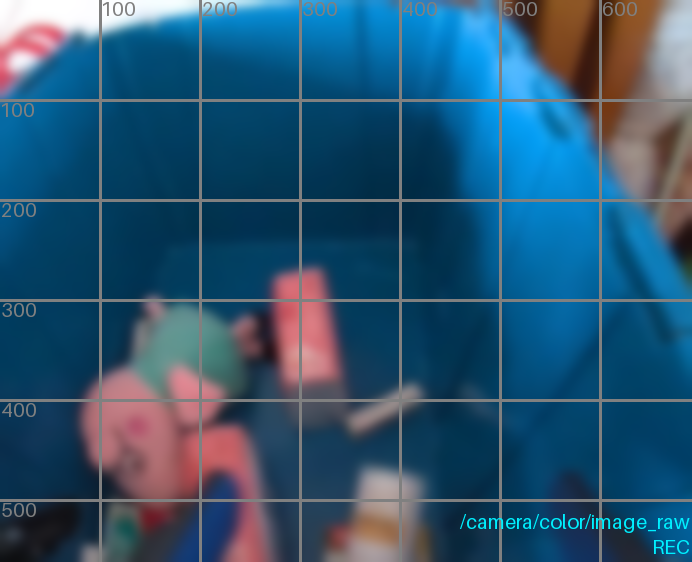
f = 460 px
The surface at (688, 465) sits 4in from the camera.
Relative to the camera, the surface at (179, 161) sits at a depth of 19in.
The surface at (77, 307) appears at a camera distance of 14in.
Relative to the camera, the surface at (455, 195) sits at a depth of 15in.
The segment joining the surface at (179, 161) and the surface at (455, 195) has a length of 12in.
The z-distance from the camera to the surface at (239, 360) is 16in.
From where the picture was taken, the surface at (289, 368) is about 14in away.
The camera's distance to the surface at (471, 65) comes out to 14in.
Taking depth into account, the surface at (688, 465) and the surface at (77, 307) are 17in apart.
